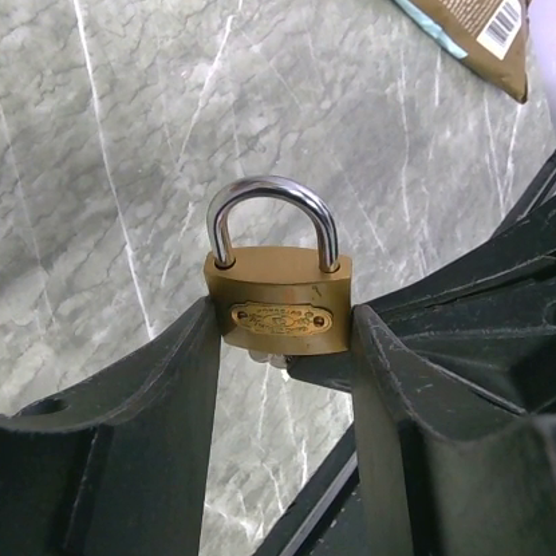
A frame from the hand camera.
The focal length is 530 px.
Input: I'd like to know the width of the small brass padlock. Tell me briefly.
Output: The small brass padlock: about 3.8 centimeters.
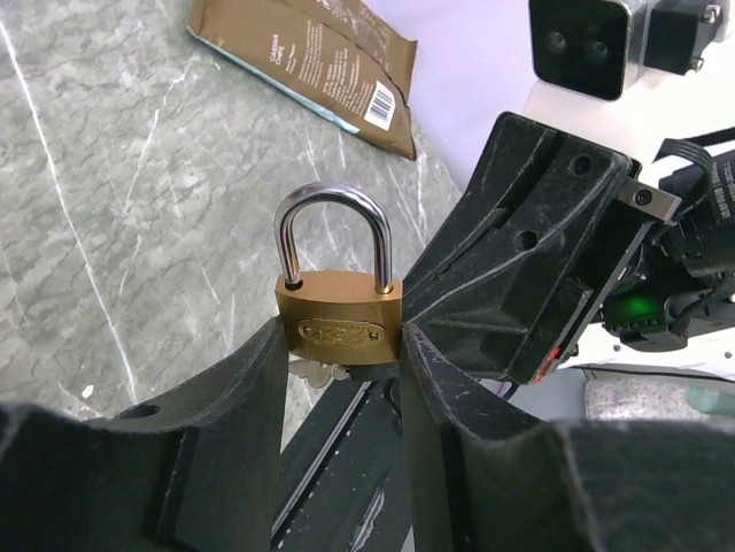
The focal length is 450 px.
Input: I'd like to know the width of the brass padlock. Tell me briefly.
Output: The brass padlock: about 3.1 centimeters.
